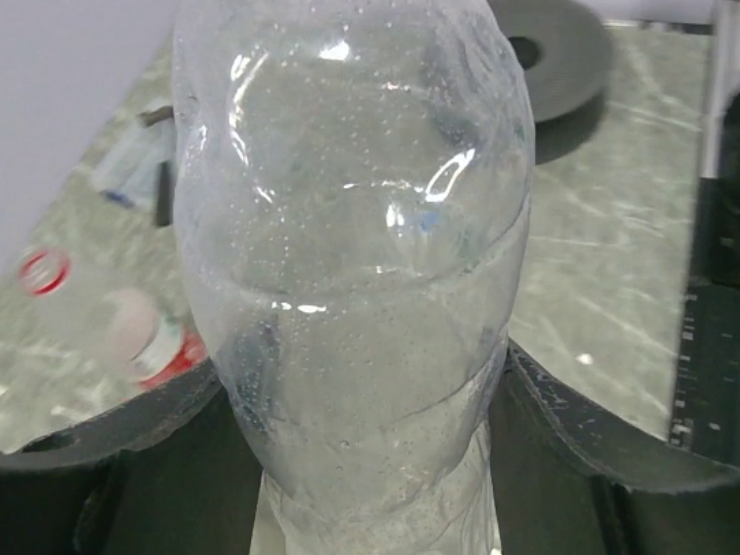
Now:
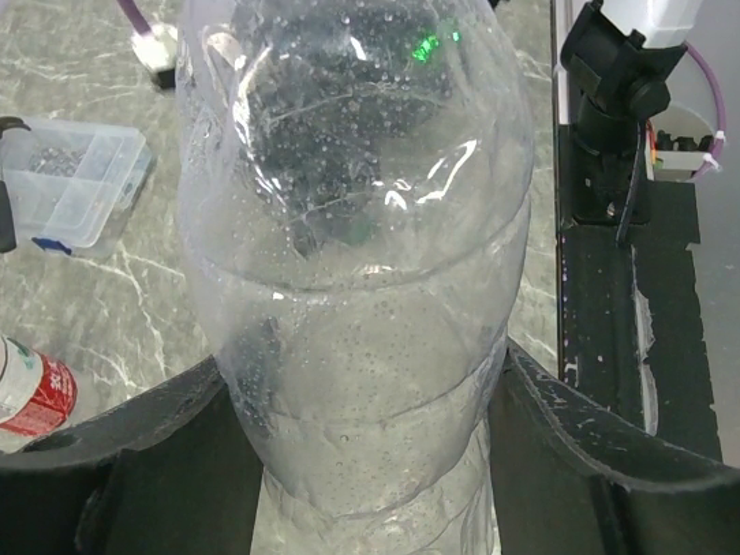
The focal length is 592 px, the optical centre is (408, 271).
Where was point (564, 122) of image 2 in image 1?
[709, 175]
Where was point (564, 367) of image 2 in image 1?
[673, 428]
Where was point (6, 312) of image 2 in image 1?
[153, 280]
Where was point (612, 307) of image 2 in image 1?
[736, 375]
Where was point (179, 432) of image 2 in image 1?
on the gripper
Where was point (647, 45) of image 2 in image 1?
out of view
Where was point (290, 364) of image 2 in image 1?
moved
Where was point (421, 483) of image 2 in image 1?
moved
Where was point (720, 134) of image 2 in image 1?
out of view
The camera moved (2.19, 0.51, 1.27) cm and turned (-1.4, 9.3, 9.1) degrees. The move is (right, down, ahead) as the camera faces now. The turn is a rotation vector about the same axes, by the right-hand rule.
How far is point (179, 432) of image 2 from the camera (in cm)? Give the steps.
Match in image 1: it moves with the camera, so can't triangulate
Depth ≈ 8.1 cm
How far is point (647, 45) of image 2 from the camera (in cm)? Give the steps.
Match in image 1: out of view, so can't triangulate
Depth ≈ 43.4 cm
